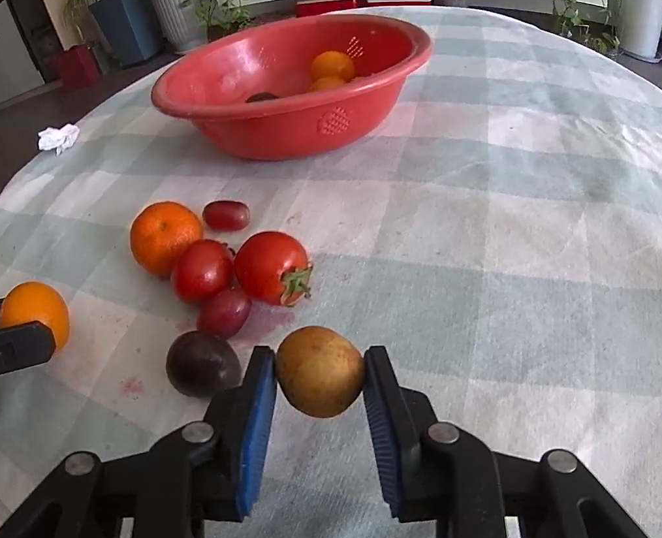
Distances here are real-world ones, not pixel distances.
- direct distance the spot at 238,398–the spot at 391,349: 81 mm
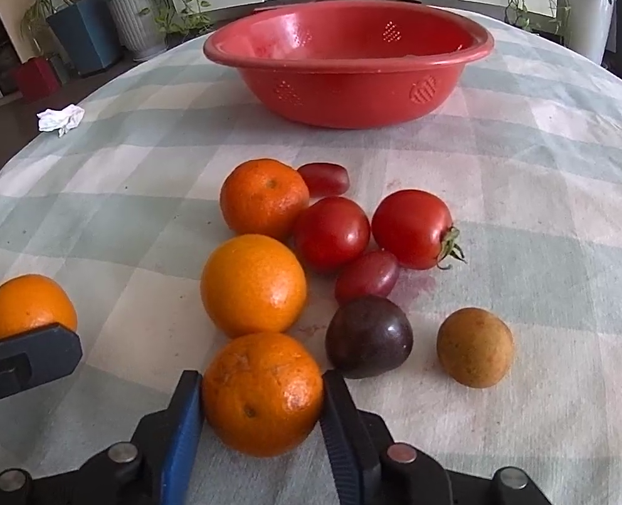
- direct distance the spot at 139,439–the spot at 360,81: 181 mm
